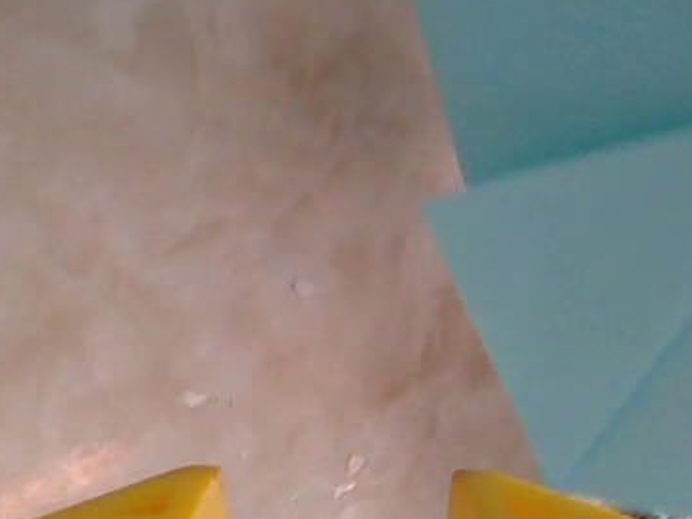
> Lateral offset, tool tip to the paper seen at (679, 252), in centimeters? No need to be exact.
7 centimeters right
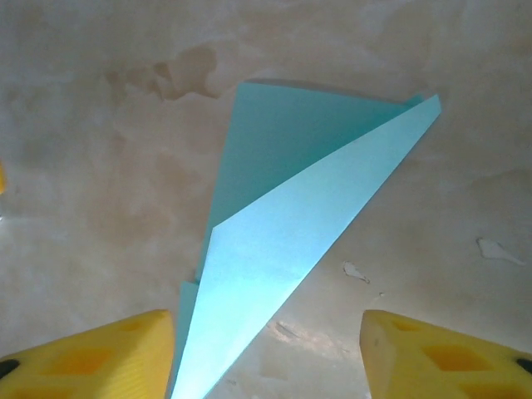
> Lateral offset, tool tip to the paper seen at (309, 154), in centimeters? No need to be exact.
2 centimeters right
